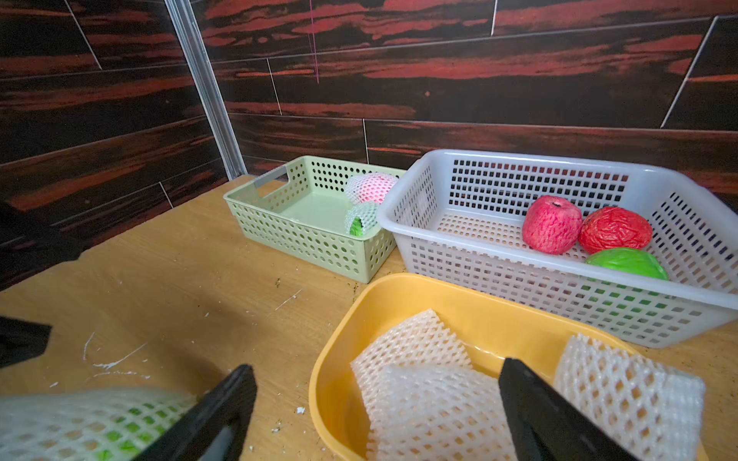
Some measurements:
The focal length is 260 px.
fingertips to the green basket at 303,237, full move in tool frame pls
Left by 10.9 cm / down by 9.9 cm / forward by 28.2 cm
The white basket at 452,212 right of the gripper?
Yes
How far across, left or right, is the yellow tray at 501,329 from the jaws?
Right by 12.9 cm
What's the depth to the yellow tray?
About 26.5 cm
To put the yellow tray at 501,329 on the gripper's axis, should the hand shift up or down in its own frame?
Down
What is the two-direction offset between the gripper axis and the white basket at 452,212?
Right by 14.7 cm / down by 10.8 cm
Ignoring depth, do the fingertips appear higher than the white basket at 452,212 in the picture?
No
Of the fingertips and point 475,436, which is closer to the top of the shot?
The fingertips
